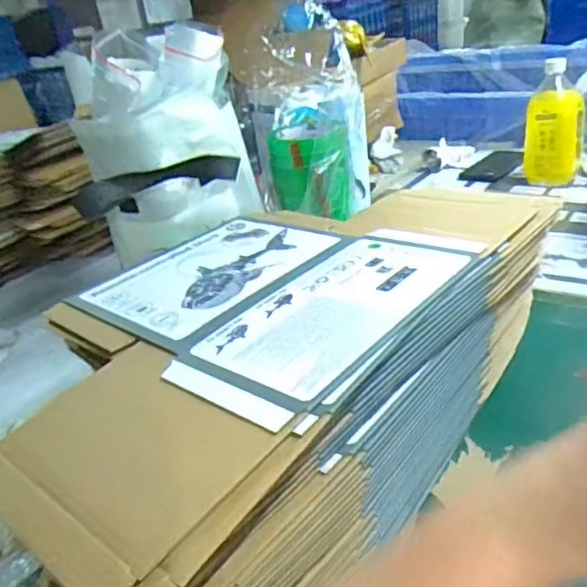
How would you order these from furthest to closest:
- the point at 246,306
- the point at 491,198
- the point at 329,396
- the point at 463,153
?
the point at 463,153
the point at 491,198
the point at 246,306
the point at 329,396

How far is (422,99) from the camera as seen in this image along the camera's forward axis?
1.295 m

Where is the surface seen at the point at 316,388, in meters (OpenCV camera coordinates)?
(0.012, 0.050, 0.310)

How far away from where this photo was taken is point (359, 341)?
0.342m

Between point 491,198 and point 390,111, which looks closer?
point 491,198

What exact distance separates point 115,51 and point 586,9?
1783mm

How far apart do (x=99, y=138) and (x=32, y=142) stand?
0.389 meters

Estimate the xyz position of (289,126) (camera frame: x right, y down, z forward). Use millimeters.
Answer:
(-6, -220, 773)

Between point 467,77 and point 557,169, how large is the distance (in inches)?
35.30

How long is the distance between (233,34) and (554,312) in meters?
0.800

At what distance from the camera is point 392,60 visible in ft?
4.043

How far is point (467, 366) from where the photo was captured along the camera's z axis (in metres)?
0.444

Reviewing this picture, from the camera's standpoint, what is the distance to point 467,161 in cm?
114.1

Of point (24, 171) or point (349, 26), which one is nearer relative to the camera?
point (24, 171)

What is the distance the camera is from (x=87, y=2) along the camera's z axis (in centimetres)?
103.6

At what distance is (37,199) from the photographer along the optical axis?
922 millimetres

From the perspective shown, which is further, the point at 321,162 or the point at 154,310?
the point at 321,162

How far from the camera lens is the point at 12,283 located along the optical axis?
2.946ft

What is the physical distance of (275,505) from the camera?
11.54 inches

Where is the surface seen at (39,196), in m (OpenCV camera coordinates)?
(-0.400, -0.152, 0.922)

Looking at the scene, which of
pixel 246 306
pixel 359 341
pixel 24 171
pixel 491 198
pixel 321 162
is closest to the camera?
pixel 359 341

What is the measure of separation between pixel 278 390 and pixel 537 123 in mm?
798

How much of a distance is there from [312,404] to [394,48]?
1.107 metres
